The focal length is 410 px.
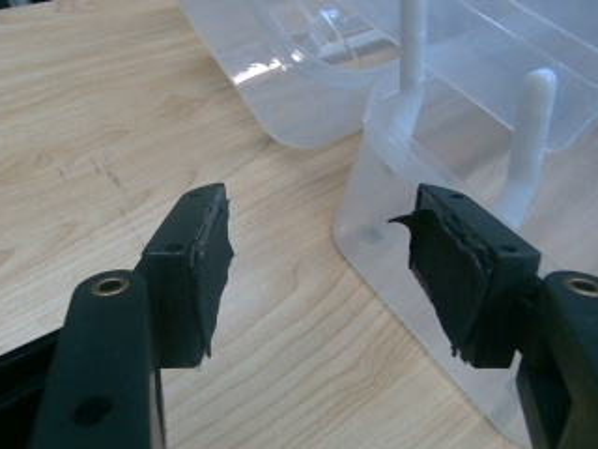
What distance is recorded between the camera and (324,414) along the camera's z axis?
202 mm

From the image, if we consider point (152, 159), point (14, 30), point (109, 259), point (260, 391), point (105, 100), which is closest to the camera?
point (260, 391)

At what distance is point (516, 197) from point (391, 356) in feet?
0.37

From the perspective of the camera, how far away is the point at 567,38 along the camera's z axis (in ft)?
0.68

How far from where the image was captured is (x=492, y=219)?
9.3 centimetres

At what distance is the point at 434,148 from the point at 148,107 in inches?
8.93

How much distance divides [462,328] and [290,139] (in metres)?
0.21

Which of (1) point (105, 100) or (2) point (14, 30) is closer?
(1) point (105, 100)

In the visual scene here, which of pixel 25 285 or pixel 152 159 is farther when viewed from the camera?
pixel 152 159

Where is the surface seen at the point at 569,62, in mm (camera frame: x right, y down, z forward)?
(133, -79, 200)

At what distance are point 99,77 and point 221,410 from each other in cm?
26.7

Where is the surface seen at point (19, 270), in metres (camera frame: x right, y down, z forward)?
(-0.153, 0.025, 0.218)

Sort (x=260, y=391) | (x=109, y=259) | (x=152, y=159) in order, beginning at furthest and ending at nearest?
(x=152, y=159), (x=109, y=259), (x=260, y=391)

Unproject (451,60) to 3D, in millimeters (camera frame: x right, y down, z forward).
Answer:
(59, -64, 159)

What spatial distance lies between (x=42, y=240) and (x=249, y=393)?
0.15 metres

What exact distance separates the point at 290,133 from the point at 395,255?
0.374 feet

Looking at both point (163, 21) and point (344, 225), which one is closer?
point (344, 225)

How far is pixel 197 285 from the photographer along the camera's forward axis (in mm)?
81

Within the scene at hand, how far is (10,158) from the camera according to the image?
0.850ft

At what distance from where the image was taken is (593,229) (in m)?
0.31

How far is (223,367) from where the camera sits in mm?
207

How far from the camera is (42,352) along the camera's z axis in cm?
6.9

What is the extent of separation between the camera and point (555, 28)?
209 mm
